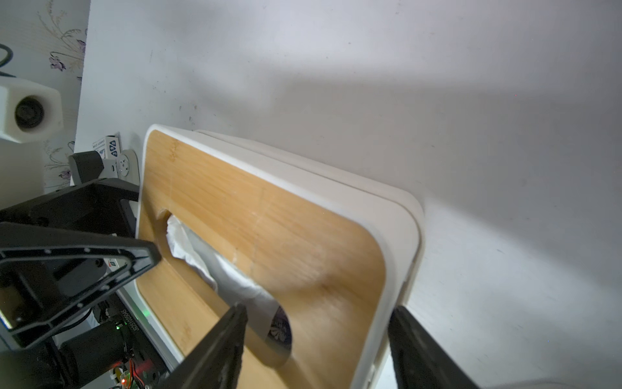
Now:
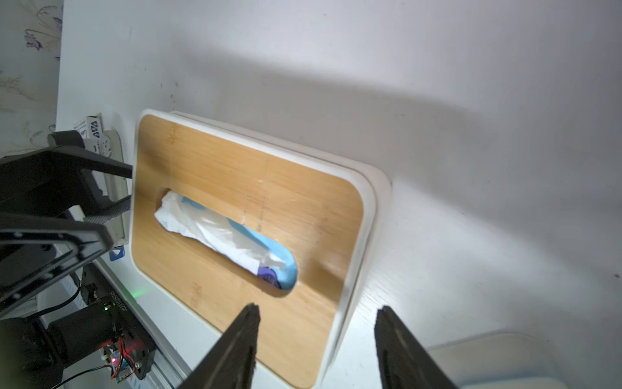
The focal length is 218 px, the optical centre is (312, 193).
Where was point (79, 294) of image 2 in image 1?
[91, 312]
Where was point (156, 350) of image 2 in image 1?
[167, 373]
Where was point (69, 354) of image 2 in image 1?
[80, 375]
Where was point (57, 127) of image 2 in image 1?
[77, 145]
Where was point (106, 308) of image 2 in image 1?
[118, 327]
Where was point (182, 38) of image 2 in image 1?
[203, 63]
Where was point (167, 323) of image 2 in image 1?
hidden
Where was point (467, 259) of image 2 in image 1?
[504, 299]
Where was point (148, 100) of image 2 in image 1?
[166, 121]
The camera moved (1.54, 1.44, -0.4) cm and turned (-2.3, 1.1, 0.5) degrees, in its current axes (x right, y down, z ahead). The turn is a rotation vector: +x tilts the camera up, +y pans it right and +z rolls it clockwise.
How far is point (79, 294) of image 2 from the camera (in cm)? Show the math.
Same point in image 1: (91, 312)
Lens distortion: small, but non-square pixels can throw off triangulation
Depth by eye ≈ 37.0 cm
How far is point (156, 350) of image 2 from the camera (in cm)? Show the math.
Same point in image 1: (167, 373)
Lens distortion: small, but non-square pixels can throw off triangulation
Depth by eye ≈ 32.1 cm
